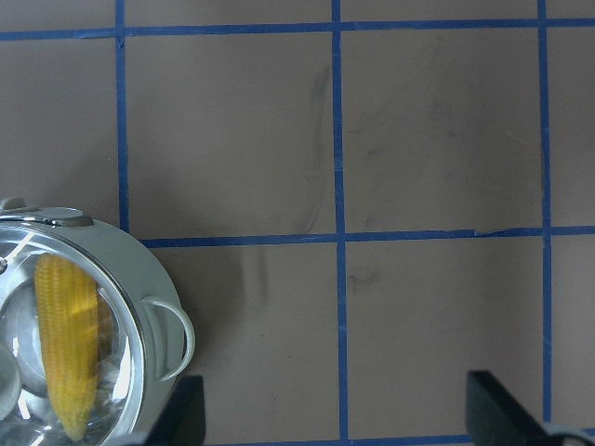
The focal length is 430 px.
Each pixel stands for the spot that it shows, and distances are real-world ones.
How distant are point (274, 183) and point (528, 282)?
1.022ft

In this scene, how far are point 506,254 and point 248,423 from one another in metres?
0.352

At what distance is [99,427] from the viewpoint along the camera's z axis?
394 millimetres

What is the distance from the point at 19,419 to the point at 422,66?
1.811 ft

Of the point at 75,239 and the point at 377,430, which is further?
the point at 377,430

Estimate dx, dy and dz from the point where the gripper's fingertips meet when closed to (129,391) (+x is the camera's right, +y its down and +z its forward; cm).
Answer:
(-15.6, 8.4, 19.9)

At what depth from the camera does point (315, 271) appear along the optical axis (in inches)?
19.19

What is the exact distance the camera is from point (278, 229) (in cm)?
48.6

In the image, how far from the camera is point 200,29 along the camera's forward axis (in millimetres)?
479

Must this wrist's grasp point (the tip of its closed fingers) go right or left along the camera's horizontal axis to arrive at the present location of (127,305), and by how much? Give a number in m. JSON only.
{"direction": "left", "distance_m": 0.153}

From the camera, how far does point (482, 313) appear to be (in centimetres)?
49.1

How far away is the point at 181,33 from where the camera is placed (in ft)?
1.570

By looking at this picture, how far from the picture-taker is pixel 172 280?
1.594 ft

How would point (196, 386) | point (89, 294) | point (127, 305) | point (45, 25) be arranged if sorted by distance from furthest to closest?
point (45, 25), point (89, 294), point (127, 305), point (196, 386)

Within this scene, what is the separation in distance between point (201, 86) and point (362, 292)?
29.4 cm

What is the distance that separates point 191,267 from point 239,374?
0.441 ft

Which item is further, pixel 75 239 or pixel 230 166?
pixel 230 166

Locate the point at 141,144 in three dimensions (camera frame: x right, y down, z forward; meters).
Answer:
(-0.181, -0.085, 0.481)

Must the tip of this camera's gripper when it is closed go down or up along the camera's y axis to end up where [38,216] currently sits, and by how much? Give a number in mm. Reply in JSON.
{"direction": "up", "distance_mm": 63}

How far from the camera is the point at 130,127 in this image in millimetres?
480

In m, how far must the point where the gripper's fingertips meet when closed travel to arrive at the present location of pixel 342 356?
0.345

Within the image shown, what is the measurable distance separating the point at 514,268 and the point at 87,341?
457 millimetres

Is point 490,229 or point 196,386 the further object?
point 490,229

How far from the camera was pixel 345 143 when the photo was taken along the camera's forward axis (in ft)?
1.591

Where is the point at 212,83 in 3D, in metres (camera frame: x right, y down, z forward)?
(-0.101, -0.153, 0.481)

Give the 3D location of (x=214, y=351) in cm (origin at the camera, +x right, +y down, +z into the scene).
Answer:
(-10.1, 14.9, 48.7)

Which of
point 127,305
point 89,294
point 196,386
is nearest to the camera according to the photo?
point 196,386
